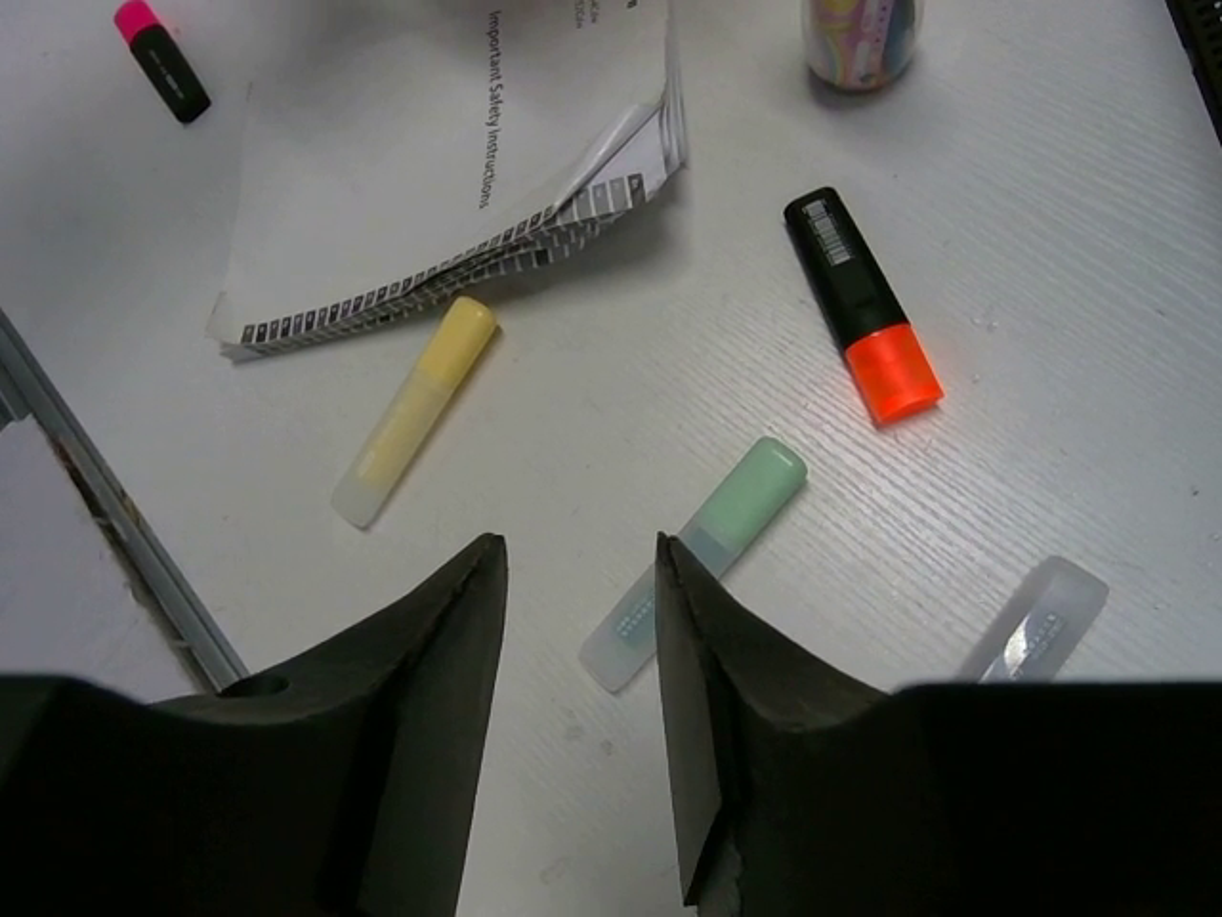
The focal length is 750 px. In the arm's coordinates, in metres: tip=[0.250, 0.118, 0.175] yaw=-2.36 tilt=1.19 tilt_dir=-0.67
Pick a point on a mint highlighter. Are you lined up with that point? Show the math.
Mint highlighter: pixel (770, 472)
Where the gripper would land if lowered straight down: (710, 621)
Offset right in the image: about 0.028 m
Offset up in the image: about 0.054 m
Image right, in the arm's axes = (cos(yaw), sin(yaw)) = (cos(-2.36), sin(-2.36)) = (-0.710, -0.704)
Image up, in the arm's axes = (-sin(yaw), cos(yaw)) = (0.704, -0.710)
Move = offset right * image right + offset up * image up = 0.028 * (-0.710, -0.704) + 0.054 * (0.704, -0.710) = (0.018, -0.058) m
Target = tip + move = (0.250, 0.118) + (0.018, -0.058) = (0.268, 0.060) m
Distance to move = sqrt(0.018^2 + (-0.058)^2) = 0.061 m
Lined up (within 0.02 m)? 0.061 >= 0.02, so no
